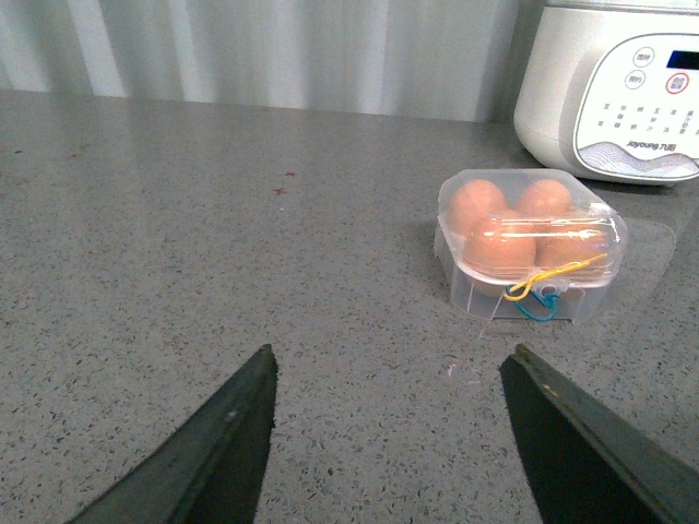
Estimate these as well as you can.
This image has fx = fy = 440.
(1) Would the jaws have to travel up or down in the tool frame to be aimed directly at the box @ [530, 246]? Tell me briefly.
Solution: The gripper should go down.
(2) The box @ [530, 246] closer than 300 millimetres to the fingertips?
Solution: yes
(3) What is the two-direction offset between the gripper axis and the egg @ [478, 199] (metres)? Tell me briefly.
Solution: The gripper should go 0.08 metres right and 0.04 metres down.
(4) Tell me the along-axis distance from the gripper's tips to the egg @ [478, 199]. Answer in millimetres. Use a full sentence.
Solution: The remaining forward travel before the fingers are even with the egg @ [478, 199] is 197 millimetres.
